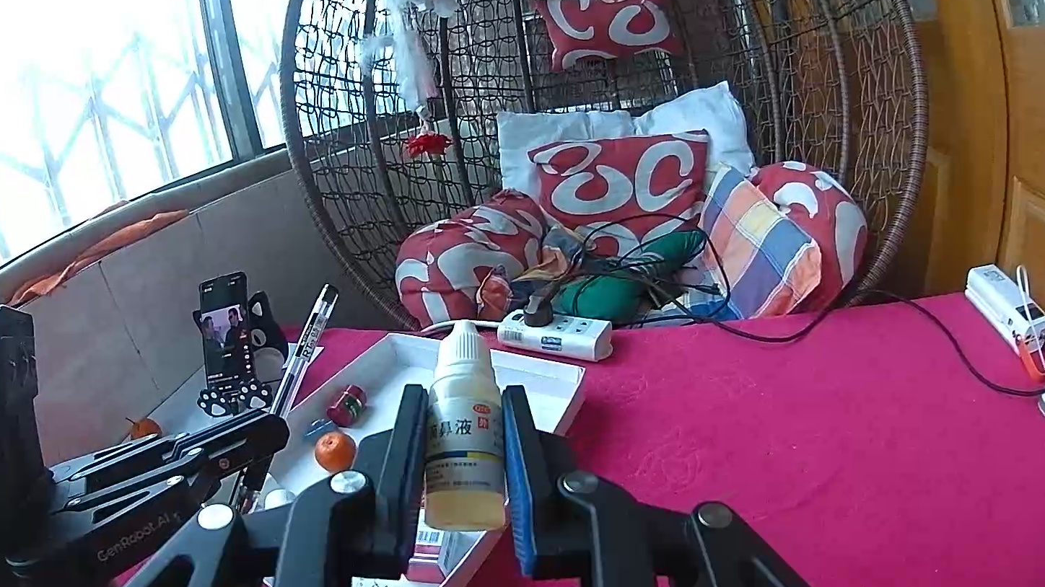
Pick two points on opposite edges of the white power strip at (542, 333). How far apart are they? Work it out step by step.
True span ≈ 13.1 cm
Opposite edges: (497, 327), (610, 342)
Span in the image = sqrt((610 - 497)^2 + (342 - 327)^2) = 114 px
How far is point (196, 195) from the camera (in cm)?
64.6
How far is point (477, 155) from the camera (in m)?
0.983
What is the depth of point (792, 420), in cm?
29.4
